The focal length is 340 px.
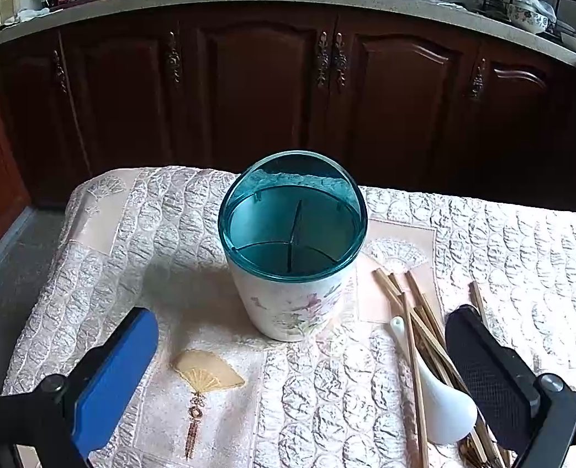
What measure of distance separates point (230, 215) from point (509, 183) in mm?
1069

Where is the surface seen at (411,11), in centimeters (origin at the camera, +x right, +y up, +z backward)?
(29.3, 52.8, -64.5)

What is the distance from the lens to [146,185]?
406 mm

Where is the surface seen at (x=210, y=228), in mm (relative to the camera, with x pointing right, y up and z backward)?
(-91, 6, -388)

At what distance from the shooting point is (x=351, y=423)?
254 millimetres

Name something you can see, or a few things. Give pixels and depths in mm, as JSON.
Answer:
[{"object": "white ceramic spoon", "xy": [438, 398], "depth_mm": 259}, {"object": "white floral utensil holder", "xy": [295, 246], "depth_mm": 294}]

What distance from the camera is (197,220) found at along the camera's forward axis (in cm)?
39.0

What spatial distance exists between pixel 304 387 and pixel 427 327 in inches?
5.46

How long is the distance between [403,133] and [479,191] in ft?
1.19

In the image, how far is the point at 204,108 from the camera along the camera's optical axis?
2.865ft

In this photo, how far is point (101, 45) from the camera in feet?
2.40

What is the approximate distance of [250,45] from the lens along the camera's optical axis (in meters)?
0.75

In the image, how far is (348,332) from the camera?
12.66 inches

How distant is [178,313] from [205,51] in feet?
2.31

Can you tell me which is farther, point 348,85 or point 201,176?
point 348,85

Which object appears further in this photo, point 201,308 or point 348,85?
point 348,85

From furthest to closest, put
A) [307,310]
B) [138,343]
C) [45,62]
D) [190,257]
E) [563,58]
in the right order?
[45,62] > [563,58] > [190,257] > [307,310] > [138,343]

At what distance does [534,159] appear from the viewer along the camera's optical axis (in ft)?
2.93
